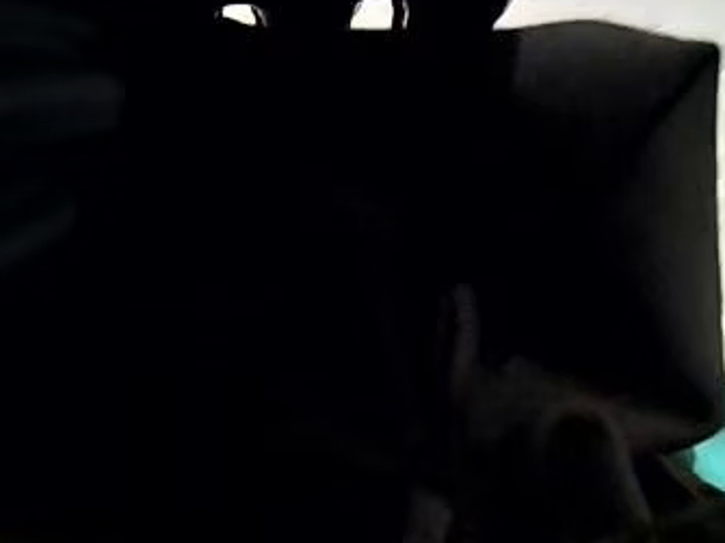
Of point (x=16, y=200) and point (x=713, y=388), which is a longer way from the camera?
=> point (x=713, y=388)
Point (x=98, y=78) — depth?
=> 6.9 cm
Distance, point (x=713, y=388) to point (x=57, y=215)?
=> 9.7 cm
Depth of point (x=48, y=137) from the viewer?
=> 6.5 cm
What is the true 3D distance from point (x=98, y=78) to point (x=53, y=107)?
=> 0.6 cm
